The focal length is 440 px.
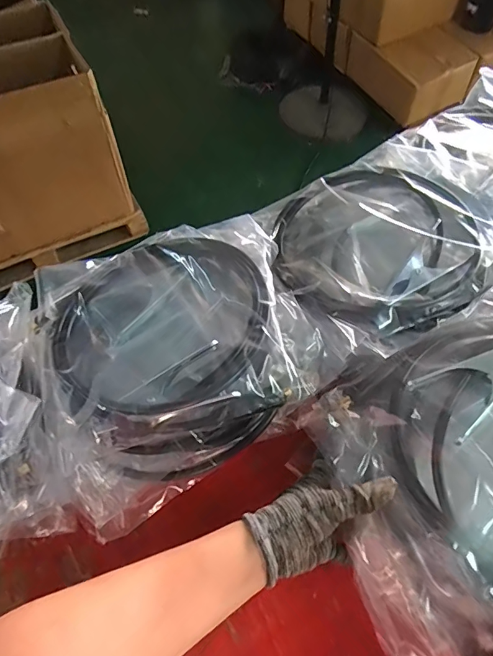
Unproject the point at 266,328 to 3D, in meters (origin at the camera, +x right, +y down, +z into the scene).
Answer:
(0.019, 0.000, 0.436)

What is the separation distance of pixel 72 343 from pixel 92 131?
0.99 m

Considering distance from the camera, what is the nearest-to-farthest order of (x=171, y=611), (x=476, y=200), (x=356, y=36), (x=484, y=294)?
(x=171, y=611) → (x=484, y=294) → (x=476, y=200) → (x=356, y=36)

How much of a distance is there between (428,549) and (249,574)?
0.14 meters

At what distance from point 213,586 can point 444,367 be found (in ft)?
0.90

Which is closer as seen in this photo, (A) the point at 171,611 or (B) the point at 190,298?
(A) the point at 171,611

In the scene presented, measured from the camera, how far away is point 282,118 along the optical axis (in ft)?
5.89

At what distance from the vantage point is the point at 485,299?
0.46 m

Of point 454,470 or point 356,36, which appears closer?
point 454,470

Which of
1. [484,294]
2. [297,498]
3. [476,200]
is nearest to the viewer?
[297,498]

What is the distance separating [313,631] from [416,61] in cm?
184.2

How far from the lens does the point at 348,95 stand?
67.40 inches

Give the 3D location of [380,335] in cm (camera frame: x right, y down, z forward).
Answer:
(13.8, 0.7, 45.2)

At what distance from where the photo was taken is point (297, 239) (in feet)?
1.74

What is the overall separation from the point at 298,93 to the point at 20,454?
5.865 feet

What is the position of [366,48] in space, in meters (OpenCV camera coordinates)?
(0.438, -1.027, 1.610)

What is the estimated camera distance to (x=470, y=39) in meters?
1.62

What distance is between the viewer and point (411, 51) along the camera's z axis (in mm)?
1615

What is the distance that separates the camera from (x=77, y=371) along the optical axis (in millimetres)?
415

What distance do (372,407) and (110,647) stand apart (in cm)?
27.8

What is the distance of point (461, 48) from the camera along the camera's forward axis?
161.8cm

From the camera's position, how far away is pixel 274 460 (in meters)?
0.49

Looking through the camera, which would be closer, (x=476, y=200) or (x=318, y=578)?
(x=318, y=578)
